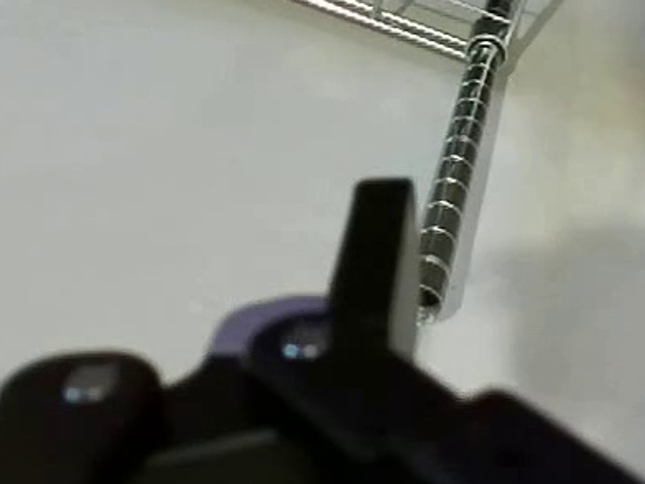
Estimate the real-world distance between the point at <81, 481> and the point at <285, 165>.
59.3 centimetres.

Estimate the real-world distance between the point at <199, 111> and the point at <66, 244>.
13.9 centimetres.

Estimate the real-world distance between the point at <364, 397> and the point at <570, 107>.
75.4 centimetres.

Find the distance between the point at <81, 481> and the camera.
10.2 centimetres.

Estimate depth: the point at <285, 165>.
69.1 centimetres.

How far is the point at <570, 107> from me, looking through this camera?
83.6 centimetres.

